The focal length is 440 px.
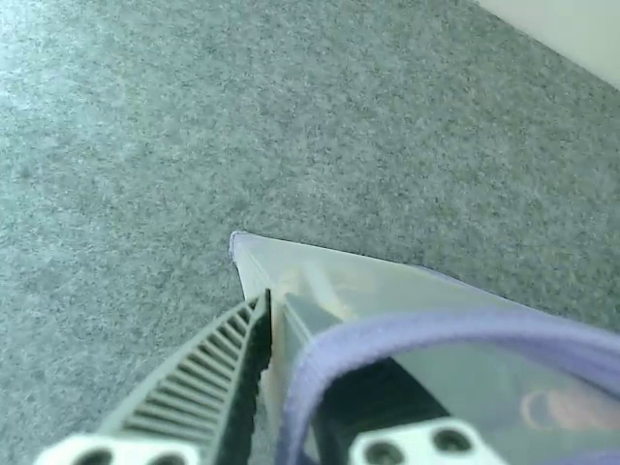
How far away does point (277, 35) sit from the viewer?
0.332 metres

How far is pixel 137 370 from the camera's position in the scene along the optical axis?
0.805ft

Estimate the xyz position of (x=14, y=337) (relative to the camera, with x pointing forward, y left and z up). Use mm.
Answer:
(235, 158, -56)

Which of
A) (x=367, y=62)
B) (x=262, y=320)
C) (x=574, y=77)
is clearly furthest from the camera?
(x=574, y=77)

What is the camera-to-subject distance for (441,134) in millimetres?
343

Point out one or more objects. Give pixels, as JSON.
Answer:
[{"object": "pouch", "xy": [407, 300]}]

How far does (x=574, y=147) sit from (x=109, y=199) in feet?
1.201

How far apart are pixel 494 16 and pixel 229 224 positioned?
31.0 centimetres

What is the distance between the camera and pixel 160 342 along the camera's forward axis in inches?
9.93

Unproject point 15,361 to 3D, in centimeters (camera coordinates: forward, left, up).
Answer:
(23.2, 15.6, -6.8)

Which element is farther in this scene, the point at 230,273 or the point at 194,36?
the point at 194,36

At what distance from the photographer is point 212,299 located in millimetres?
266

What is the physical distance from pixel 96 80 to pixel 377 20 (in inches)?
8.71

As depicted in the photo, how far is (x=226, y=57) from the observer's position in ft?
1.035

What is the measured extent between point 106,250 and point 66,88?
111mm

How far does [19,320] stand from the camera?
23.8cm

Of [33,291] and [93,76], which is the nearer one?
[33,291]

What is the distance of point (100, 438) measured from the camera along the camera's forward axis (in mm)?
77
